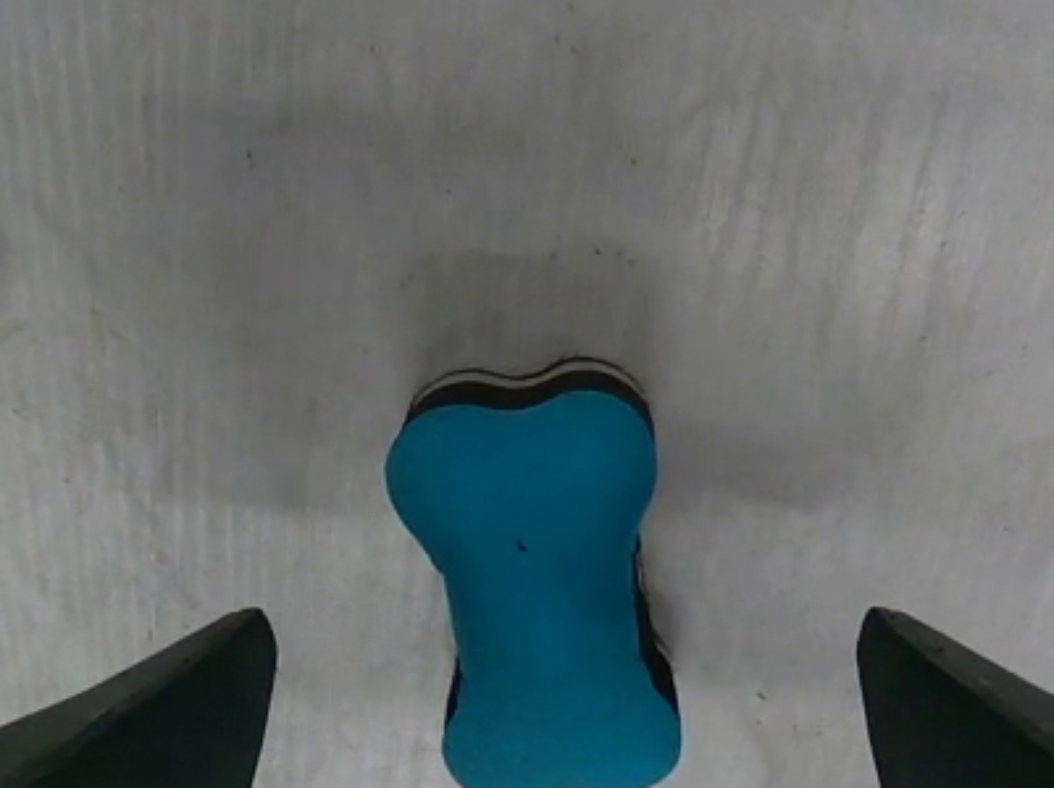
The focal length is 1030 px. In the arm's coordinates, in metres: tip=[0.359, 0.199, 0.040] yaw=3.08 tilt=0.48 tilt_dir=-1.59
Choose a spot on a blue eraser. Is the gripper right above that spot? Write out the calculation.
Blue eraser: pixel (519, 476)
Spot straight below the gripper: (563, 604)
Error right in the picture ≈ -0.006 m
Error up in the picture ≈ 0.022 m
Picture right, in the arm's axes = (cos(yaw), sin(yaw)) = (cos(3.08), sin(3.08)) = (-0.998, 0.062)
Picture up, in the arm's axes = (-sin(yaw), cos(yaw)) = (-0.062, -0.998)
Move = error right × picture right + error up × picture up = -0.006 × (-0.998, 0.062) + 0.022 × (-0.062, -0.998) = (0.005, -0.022) m
New position = tip + move = (0.359, 0.199) + (0.005, -0.022) = (0.364, 0.177) m
Length of the move = √(0.005² + (-0.022)²) = 0.023 m
Lined up (within 0.02 m)? 0.023 ≥ 0.02, so no
